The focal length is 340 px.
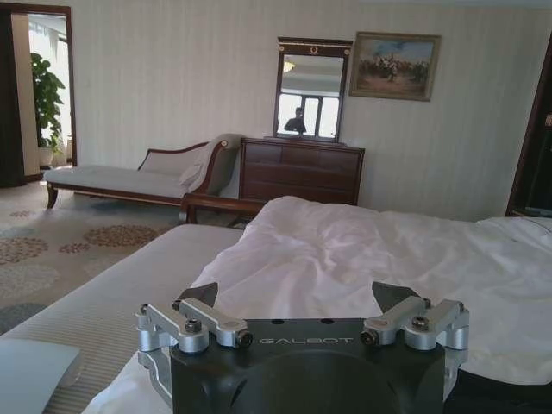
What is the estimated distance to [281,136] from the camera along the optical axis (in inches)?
140.86

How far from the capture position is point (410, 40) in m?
3.248

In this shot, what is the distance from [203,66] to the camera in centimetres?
357.5

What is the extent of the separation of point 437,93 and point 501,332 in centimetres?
321.4

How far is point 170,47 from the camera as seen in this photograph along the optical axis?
358.1 centimetres

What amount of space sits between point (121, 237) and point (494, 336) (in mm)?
2695

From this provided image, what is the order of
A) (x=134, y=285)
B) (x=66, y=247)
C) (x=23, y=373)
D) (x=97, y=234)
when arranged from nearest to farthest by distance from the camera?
(x=23, y=373), (x=134, y=285), (x=66, y=247), (x=97, y=234)

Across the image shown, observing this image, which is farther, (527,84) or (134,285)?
(527,84)

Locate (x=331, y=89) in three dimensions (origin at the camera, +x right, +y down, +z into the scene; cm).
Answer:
(54.6, -123.1, 342.0)

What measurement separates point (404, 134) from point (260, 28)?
70.98 inches

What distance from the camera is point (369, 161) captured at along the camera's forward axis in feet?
11.661

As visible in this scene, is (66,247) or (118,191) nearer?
(66,247)

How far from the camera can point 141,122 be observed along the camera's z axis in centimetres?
379.9

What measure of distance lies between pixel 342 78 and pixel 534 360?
10.548 feet

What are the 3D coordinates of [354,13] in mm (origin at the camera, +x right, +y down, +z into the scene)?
(742, -1919, 3272)

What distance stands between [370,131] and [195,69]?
6.408ft

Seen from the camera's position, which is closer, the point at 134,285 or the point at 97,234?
the point at 134,285

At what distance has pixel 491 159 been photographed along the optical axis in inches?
132.91

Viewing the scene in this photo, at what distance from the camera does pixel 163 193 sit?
3139 millimetres

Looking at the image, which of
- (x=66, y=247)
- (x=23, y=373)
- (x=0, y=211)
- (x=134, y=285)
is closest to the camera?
(x=23, y=373)

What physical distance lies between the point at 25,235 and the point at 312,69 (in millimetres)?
2915

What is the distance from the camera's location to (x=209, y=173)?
3.069 metres

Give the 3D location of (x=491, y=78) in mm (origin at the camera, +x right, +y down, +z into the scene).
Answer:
(2046, -1269, 3229)
